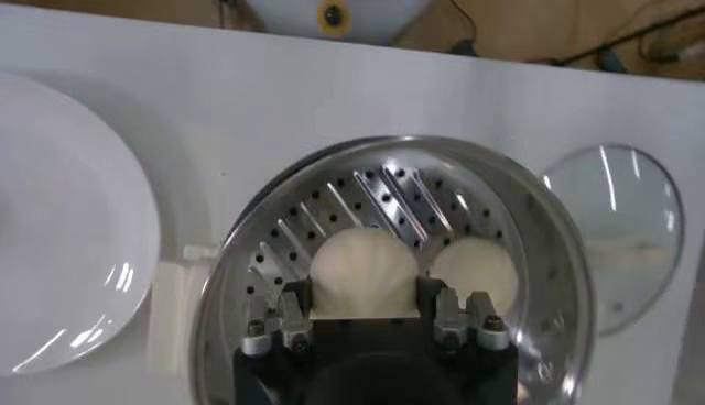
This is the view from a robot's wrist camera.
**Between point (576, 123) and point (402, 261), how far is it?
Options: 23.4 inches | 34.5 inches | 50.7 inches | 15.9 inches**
15.9 inches

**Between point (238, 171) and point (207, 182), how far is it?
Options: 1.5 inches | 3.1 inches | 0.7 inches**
1.5 inches

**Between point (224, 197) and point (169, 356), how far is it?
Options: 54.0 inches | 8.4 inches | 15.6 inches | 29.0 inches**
8.4 inches

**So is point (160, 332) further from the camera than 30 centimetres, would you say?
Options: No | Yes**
No

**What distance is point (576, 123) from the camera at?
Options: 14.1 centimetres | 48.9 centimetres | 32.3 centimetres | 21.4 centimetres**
48.9 centimetres

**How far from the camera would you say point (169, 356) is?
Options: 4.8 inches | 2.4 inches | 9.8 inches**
9.8 inches

